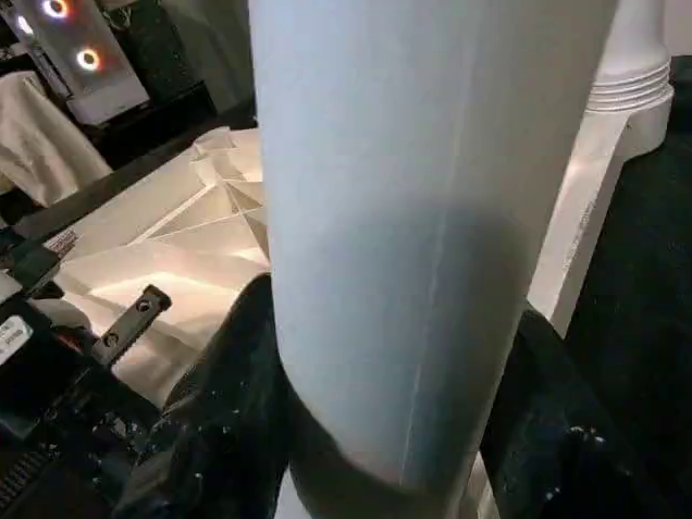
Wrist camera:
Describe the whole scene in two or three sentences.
A large, pale cylindrical part fills the middle of the view between two black gripper fingers. Behind it is a pale panel with raised ribs, and a white part with a ridged end is on the right. Black mechanical parts are at the lower left, and a silvery box with glowing rings is at the upper left.
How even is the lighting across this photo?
The lighting is uneven, with a warm bright patch on the ribbed panel and dark shadows elsewhere.
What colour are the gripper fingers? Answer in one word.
Black
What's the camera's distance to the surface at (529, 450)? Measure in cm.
6.6 centimetres
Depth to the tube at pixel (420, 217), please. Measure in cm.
4.8 centimetres
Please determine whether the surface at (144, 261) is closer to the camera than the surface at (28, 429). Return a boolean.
false
